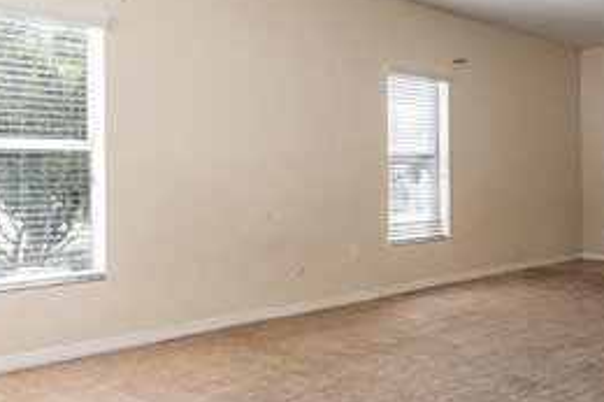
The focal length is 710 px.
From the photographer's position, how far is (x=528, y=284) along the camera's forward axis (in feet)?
22.3

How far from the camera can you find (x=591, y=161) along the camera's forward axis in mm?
8790

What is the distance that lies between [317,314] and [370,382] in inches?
70.2

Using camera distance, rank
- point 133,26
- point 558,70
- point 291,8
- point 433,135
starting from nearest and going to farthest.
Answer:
point 133,26 → point 291,8 → point 433,135 → point 558,70

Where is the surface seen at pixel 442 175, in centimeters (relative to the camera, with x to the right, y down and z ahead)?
(136, -25, 688)

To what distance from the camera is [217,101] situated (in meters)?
4.95

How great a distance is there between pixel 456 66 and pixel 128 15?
3.66 metres

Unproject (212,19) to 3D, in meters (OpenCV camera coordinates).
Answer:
(-0.62, -1.26, 4.92)

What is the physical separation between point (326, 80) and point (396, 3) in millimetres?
1206

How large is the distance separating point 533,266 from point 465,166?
171 centimetres

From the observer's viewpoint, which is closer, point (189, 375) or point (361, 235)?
point (189, 375)

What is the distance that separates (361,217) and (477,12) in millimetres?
2517

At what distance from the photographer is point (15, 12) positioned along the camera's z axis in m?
3.97

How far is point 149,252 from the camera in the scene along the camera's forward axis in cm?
460

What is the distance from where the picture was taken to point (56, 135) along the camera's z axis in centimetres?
416

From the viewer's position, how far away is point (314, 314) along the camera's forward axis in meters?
5.46

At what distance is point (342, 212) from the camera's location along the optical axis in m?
5.85

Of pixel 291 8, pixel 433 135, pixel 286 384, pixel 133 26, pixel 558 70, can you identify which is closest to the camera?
pixel 286 384

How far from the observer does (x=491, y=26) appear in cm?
749

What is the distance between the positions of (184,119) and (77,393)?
6.41 feet

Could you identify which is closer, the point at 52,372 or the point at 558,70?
the point at 52,372

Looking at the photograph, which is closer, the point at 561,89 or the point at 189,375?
the point at 189,375

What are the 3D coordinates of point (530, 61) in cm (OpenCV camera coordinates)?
(260, -159, 803)
